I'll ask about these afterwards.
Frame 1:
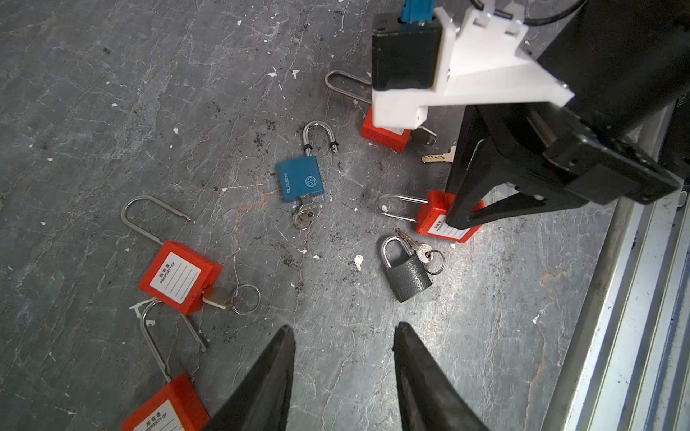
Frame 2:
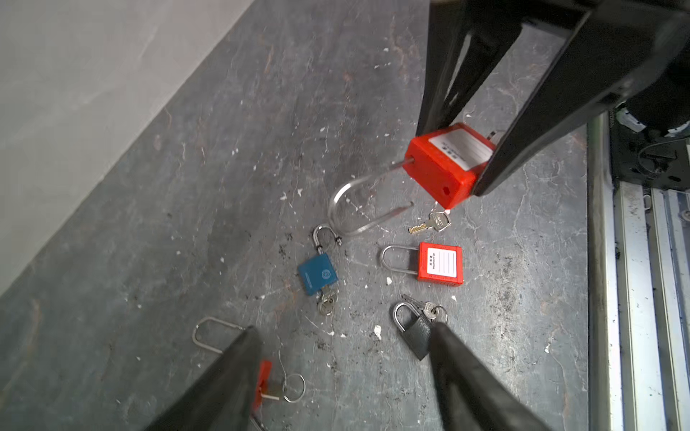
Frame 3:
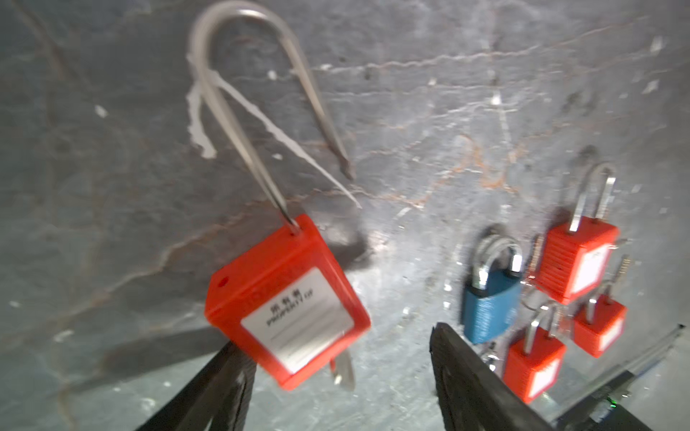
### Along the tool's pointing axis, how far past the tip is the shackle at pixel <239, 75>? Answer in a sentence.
I'd say 1.6cm.

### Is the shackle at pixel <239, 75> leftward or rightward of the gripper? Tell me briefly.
Easy: left.

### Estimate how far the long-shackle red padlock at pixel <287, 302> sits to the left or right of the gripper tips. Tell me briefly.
Roughly 1.7cm to the left.

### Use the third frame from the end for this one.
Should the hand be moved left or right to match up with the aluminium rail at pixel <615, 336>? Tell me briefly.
Going by the photo, right.

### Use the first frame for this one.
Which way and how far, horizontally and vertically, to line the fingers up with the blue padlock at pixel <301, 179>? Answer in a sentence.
Slide 3.7cm to the left and 0.9cm up.

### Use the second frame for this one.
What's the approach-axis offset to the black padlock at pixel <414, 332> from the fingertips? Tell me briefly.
Approximately 10.3cm.

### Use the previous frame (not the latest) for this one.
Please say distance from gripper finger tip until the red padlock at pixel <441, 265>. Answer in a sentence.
It's 20.0cm.

